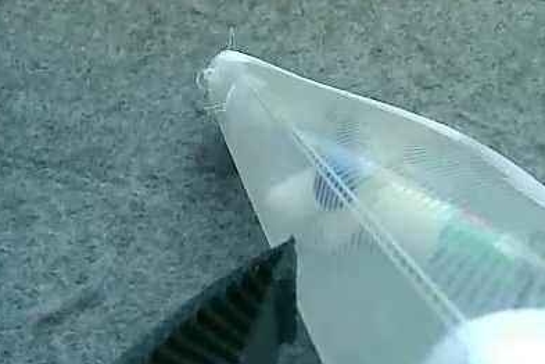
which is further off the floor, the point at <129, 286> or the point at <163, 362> the point at <163, 362>
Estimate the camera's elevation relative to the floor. 10.9 in
